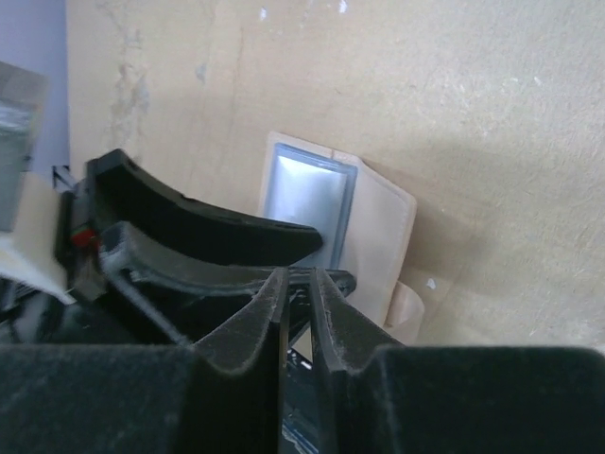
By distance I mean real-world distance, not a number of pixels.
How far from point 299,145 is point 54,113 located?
51.4cm

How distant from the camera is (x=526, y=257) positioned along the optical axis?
18.4 cm

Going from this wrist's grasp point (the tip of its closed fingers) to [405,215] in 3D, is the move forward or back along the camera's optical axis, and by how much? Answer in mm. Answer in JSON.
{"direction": "forward", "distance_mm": 68}

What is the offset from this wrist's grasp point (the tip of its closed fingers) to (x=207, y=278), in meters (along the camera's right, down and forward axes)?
(-0.036, 0.002, 0.010)

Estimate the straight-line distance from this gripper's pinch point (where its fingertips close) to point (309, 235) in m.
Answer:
0.089

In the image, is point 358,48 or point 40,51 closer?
point 358,48

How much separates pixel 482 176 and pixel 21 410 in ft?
0.650

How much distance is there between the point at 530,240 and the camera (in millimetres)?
182

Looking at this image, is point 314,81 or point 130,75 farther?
point 130,75

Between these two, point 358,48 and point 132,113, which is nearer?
point 358,48

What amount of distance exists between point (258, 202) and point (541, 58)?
0.201 m

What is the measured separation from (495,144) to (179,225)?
0.507ft

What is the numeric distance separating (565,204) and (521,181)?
20 millimetres

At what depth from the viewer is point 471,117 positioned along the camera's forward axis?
194 millimetres

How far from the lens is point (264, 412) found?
2.74 inches

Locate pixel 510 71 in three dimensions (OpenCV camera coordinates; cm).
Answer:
(9.1, -6.8, 17.9)

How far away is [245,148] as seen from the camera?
314 mm

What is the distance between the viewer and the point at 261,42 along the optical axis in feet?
0.942

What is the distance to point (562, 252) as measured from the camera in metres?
0.173

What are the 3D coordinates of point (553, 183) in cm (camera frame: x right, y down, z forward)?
(10.7, -1.8, 17.3)

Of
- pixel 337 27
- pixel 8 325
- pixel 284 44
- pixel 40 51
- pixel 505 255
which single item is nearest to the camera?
pixel 8 325

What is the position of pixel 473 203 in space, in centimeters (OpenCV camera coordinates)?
(8.2, -1.1, 19.8)

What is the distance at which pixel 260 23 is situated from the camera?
286 mm

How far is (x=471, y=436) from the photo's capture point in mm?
30

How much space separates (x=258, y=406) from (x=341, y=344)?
23mm

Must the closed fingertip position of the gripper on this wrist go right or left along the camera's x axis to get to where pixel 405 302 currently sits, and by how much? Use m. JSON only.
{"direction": "right", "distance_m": 0.057}

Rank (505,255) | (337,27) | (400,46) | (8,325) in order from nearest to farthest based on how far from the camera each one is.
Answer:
1. (8,325)
2. (505,255)
3. (400,46)
4. (337,27)
